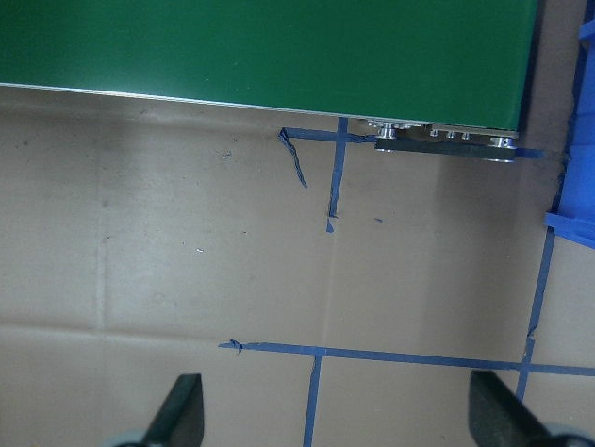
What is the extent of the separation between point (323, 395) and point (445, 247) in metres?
0.219

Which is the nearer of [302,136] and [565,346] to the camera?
[302,136]

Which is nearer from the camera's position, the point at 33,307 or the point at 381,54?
the point at 381,54

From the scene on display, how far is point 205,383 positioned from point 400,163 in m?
0.330

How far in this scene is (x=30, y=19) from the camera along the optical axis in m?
0.375

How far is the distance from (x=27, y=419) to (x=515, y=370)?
1.874ft

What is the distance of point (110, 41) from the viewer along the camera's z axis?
37.8 cm

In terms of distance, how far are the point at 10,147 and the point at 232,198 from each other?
0.238 metres

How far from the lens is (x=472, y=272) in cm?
48.1

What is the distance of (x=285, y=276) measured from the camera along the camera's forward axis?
0.484 meters

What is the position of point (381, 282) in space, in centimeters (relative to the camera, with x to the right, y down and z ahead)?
(9.3, 6.5, 48.4)

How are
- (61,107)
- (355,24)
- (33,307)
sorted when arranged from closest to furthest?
(355,24), (61,107), (33,307)

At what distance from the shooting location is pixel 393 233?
475 millimetres

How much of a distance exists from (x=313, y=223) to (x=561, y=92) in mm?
290

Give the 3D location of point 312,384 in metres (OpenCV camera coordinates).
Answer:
(0.017, 0.185, 0.505)

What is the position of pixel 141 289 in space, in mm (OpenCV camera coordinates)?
(-172, 73, 487)

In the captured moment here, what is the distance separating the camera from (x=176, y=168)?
18.29 inches

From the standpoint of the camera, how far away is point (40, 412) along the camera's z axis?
513 mm

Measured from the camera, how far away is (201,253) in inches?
18.89

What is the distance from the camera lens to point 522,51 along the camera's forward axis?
37.9 cm

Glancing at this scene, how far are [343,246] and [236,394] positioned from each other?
213 mm

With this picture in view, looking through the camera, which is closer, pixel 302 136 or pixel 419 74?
pixel 419 74

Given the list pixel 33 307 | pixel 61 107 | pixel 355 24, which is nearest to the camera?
pixel 355 24
